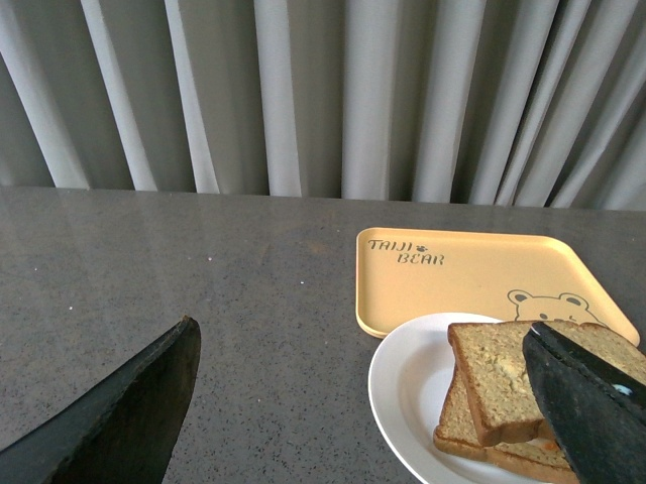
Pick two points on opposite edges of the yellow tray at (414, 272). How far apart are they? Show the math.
Actual size ≈ 30.2 cm
Edge pixels: (357, 281), (604, 289)
Size in the image = √((604 - 357)² + (289 - 281)²) = 247 px
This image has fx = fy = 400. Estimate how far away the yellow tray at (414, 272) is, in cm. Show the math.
Distance from the camera = focal length × actual size / size in the image = 400 × 30.2 / 247 = 48.9 cm
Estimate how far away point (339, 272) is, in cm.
53.4
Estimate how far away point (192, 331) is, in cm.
9.4
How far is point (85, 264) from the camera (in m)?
0.55
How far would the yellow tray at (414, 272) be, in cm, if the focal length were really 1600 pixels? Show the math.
Distance from the camera = focal length × actual size / size in the image = 1600 × 30.2 / 247 = 195.6 cm
